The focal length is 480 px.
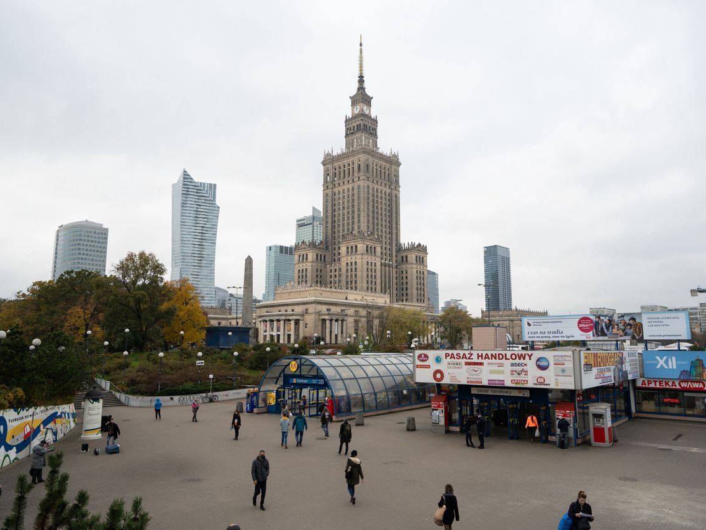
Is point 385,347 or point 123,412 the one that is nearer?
point 123,412

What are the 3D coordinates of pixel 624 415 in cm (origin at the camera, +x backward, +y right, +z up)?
(-3127, 1768, -978)

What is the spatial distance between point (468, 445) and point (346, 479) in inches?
355

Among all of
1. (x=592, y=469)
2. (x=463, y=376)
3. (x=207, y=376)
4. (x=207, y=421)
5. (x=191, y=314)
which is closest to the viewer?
(x=592, y=469)

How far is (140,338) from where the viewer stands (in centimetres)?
6545

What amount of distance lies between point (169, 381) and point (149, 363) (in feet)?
30.3

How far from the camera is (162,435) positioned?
2692 cm

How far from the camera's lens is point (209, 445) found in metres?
24.0

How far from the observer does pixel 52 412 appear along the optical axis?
24343 millimetres

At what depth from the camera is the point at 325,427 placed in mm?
25612

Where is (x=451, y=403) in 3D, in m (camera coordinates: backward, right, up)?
(-27.55, 5.59, -7.90)

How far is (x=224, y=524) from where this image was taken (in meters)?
13.3

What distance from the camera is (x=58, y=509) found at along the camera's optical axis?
292 inches

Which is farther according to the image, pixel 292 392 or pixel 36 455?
pixel 292 392

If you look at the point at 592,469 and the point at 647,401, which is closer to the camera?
the point at 592,469

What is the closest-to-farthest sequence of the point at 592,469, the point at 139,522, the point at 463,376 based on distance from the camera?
the point at 139,522 < the point at 592,469 < the point at 463,376

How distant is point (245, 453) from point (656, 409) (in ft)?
88.3

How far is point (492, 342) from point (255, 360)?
114 ft

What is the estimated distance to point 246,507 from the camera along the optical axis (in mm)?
14581

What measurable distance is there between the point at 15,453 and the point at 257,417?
1545 centimetres

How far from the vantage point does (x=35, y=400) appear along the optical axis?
72.8 feet

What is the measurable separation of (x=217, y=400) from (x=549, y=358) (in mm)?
31249

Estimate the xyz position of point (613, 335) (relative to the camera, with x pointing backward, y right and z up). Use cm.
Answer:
(-3499, 1892, -512)
